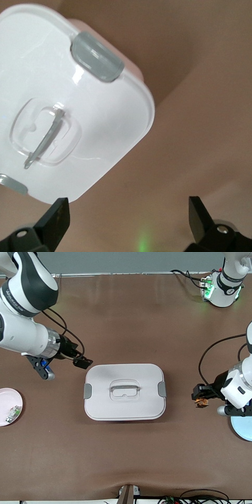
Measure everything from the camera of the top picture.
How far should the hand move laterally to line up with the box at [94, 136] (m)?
0.063 m left

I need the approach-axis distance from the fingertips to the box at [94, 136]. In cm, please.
~16.1 cm

